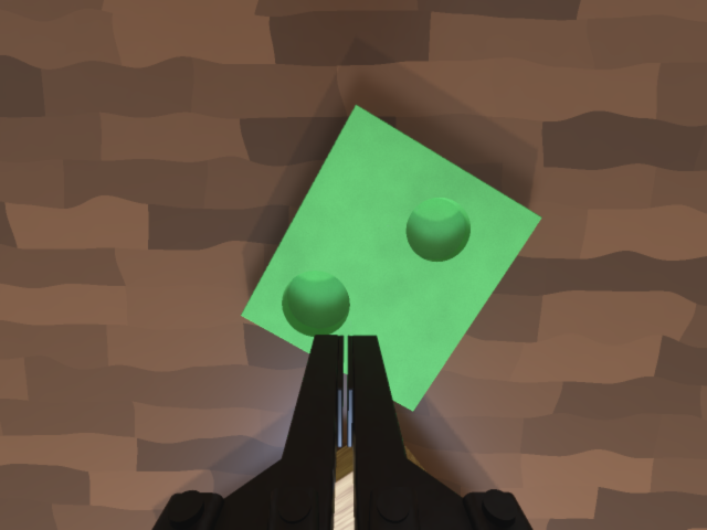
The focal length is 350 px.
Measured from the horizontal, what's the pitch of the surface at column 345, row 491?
about 0 degrees
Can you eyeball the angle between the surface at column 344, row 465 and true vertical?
about 0 degrees
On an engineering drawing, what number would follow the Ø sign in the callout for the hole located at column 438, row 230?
about 1.5 inches
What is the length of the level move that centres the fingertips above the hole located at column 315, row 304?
about 1.1 inches
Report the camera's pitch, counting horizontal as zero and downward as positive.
about 81 degrees
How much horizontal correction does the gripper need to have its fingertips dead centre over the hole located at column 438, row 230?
about 2.3 inches
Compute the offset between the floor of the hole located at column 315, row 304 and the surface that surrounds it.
about 0.6 inches
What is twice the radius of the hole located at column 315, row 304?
about 1.7 inches
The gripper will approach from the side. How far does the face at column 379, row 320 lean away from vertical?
about 90 degrees
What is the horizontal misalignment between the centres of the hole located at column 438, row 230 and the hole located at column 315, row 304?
about 3.4 inches
